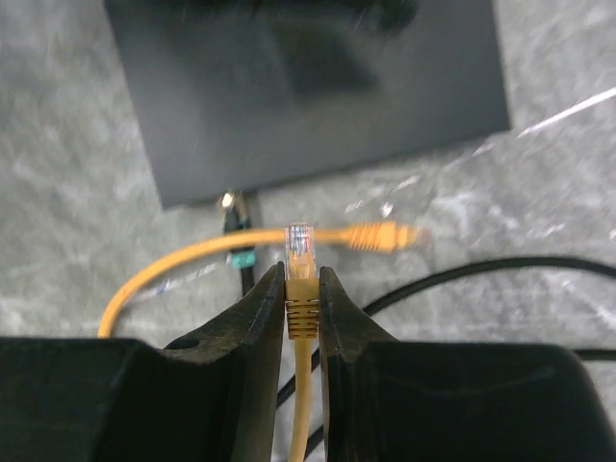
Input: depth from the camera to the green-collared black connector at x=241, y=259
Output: approx. 18.0 cm
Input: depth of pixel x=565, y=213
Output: approx. 19.5 cm
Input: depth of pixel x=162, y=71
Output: approx. 15.8 cm
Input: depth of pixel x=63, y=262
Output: approx. 19.6 cm
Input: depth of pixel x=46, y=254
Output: approx. 19.6 cm
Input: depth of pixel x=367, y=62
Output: approx. 15.9 cm
